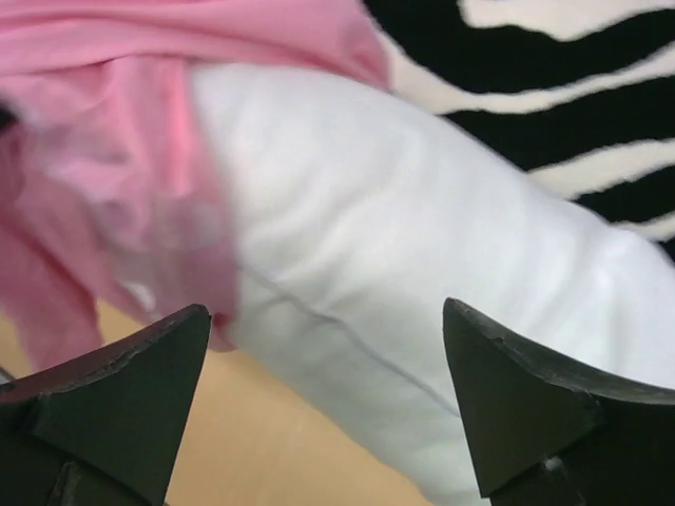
please estimate depth for pixel x=569, y=42
A: 33.0 cm
B: 52.9 cm
A
Depth of pixel x=579, y=138 from the viewer?
A: 10.4 cm
B: 18.5 cm
C: 32.9 cm
D: 58.6 cm
C
Is it the case that pixel x=542, y=427 is closer to the camera than pixel x=145, y=402?
A: No
B: Yes
B
What is the true 3D distance from pixel x=579, y=138 to pixel x=283, y=221?
A: 7.6 cm
B: 52.2 cm
C: 14.5 cm
D: 27.5 cm
D
What's the camera depth reading for pixel x=470, y=427?
A: 17.0 cm
B: 11.9 cm
C: 8.4 cm
B
Is the separation between pixel x=655, y=142 and the camera under 58 cm?
A: No
B: Yes
B
What's the camera's distance to pixel x=283, y=221?
A: 35.8 cm
B: 17.8 cm
C: 8.8 cm
B
